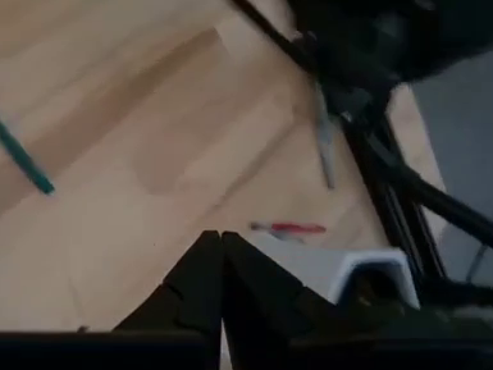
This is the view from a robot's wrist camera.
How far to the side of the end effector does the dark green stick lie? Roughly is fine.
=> 0.13m to the left
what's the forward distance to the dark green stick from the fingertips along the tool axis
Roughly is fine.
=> Approximately 0.18m
